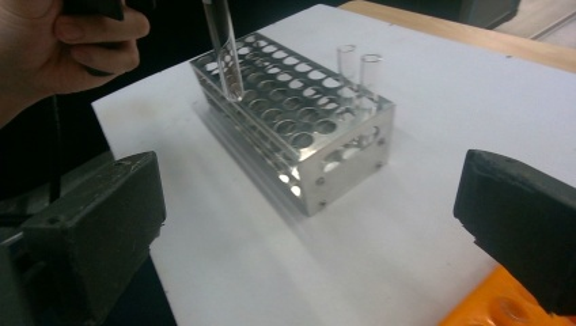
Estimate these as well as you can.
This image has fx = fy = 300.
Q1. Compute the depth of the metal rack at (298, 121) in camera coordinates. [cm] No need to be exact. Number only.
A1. 25

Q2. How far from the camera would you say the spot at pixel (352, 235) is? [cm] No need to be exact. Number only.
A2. 25

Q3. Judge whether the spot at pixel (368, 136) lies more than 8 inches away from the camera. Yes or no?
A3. yes

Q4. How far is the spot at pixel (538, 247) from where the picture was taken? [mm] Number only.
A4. 64

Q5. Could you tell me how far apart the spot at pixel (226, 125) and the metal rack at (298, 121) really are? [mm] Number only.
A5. 163

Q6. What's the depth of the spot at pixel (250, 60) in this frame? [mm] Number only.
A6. 347

